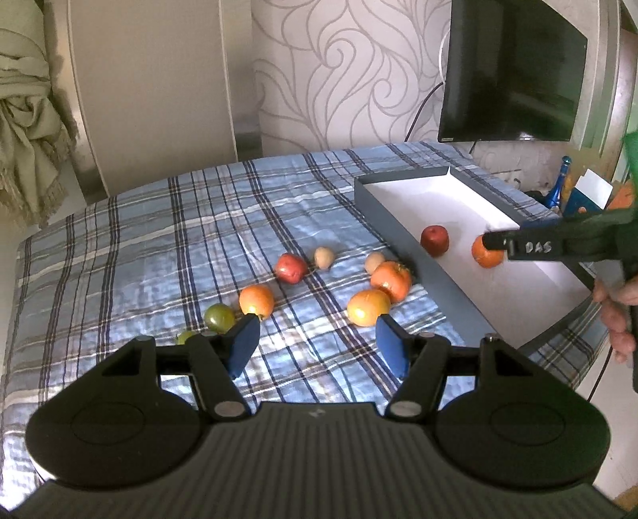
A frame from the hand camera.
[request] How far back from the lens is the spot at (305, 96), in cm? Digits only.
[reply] 59.0
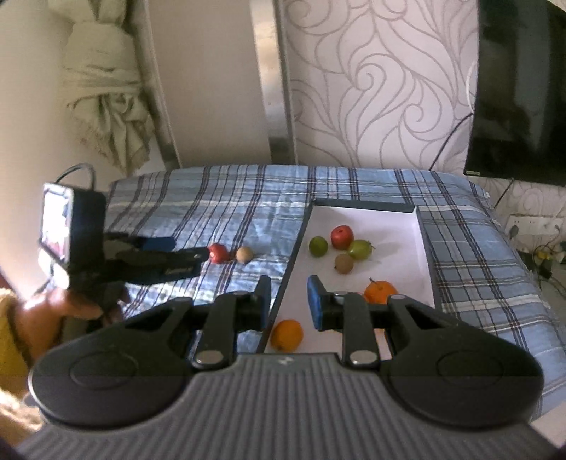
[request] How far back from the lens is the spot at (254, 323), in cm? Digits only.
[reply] 9.0
